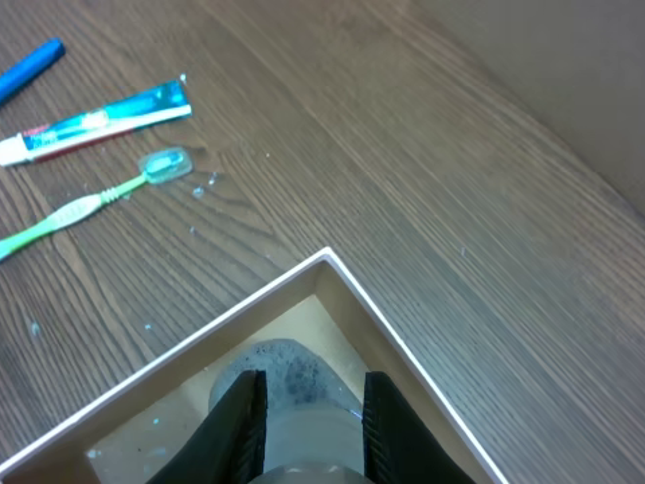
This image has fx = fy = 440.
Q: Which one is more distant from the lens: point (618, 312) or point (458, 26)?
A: point (458, 26)
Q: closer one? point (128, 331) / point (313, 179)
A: point (128, 331)
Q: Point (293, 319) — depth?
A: 31.1 centimeters
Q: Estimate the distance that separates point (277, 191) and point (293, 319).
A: 10.2 centimeters
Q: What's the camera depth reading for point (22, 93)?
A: 35.1 centimeters
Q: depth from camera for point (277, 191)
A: 34.5 centimeters
